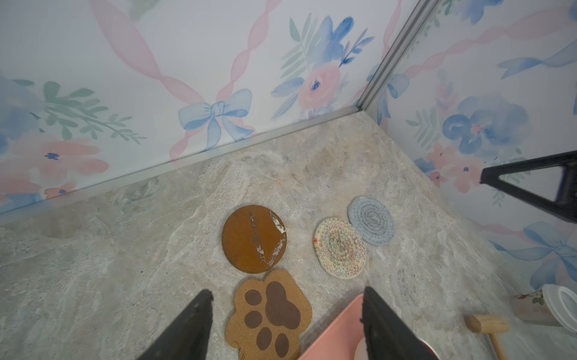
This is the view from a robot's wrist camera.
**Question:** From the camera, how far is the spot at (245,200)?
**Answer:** 37.7 cm

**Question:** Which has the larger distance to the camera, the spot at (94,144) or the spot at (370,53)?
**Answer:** The spot at (370,53)

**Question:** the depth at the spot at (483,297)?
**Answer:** 40.9 cm

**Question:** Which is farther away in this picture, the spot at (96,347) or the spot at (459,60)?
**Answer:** The spot at (459,60)

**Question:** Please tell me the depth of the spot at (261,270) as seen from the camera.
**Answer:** 31.1 cm

